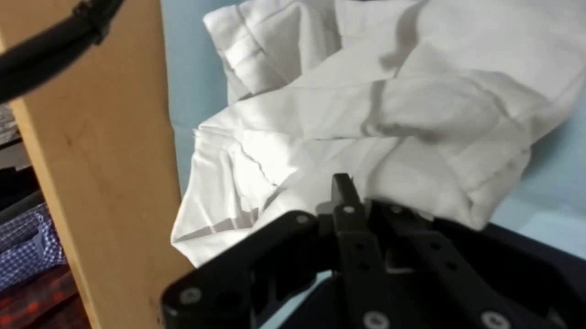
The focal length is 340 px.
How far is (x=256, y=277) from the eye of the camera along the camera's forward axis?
0.097 meters

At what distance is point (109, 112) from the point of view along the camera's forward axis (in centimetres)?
29.1

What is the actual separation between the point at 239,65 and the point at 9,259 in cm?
75.3

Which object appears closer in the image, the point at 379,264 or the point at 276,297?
the point at 379,264

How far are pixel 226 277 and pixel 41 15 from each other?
235 mm

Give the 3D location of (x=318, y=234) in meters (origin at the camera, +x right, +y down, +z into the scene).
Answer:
(0.009, 0.025, 0.122)

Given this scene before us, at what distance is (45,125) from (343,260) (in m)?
0.258

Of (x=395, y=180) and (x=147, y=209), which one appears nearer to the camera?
(x=395, y=180)

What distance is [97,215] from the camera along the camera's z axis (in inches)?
12.64

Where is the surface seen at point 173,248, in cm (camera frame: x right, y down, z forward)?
(-16.0, 11.1, 44.5)

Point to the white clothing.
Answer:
(297, 107)

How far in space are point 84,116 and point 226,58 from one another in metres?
0.126

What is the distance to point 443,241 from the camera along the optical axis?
0.331 ft

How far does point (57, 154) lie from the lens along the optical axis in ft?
0.866

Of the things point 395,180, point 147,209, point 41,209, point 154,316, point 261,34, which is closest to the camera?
point 154,316

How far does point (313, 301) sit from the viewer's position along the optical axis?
87 mm

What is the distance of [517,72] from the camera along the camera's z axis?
158mm

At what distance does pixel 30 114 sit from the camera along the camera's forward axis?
236 mm
